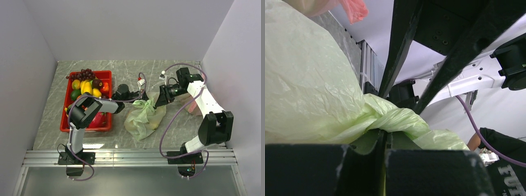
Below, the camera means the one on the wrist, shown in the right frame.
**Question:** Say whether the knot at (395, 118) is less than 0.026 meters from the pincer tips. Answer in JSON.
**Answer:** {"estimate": false}

